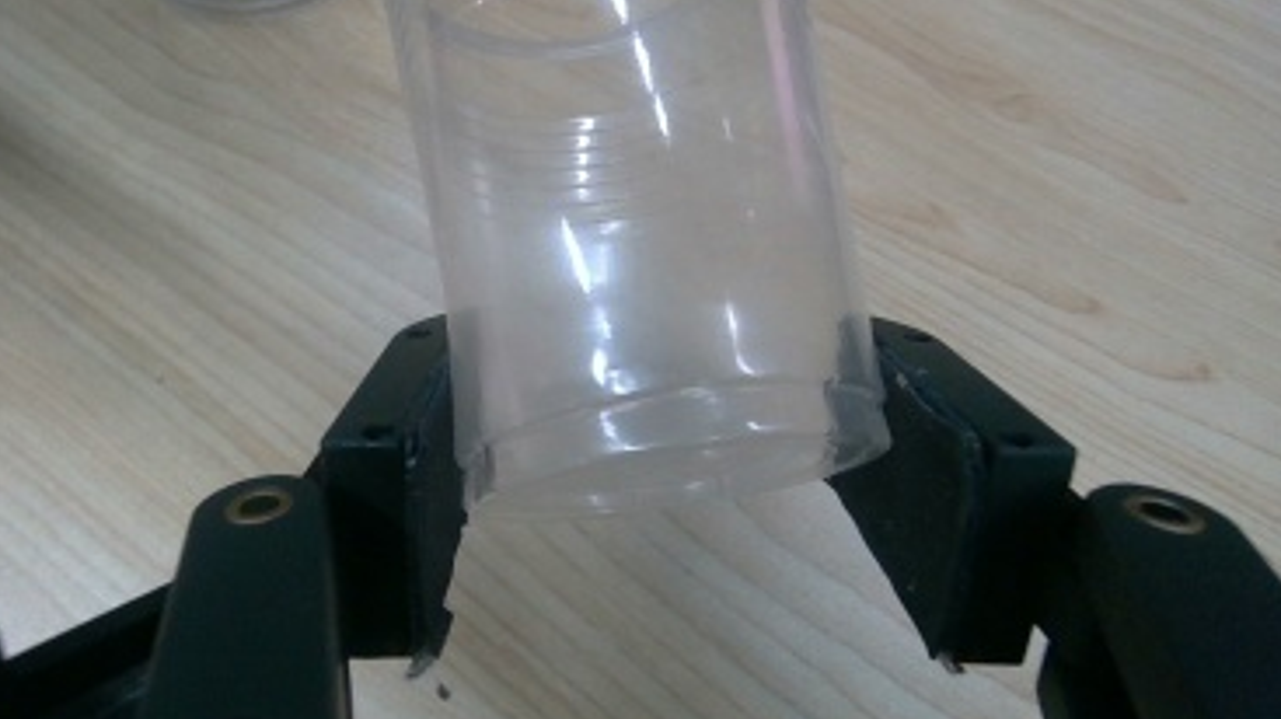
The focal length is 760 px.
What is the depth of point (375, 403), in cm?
7.7
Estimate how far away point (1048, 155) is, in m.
0.241
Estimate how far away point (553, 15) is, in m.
0.079
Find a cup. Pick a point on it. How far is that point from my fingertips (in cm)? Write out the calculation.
Where the fingertips would meet: pixel (641, 382), depth ≈ 11.2 cm
Cup: pixel (668, 382), depth ≈ 7.4 cm
Ahead = object depth - fingertip depth = 7.4 - 11.2 = -3.8 cm
Right of the fingertips ≈ 0.0 cm
Down from the fingertips ≈ -0.2 cm
Distance = √(ahead² + right² + down²) = √((-3.8)² + 0.0² + (-0.2)²) = 3.8 cm
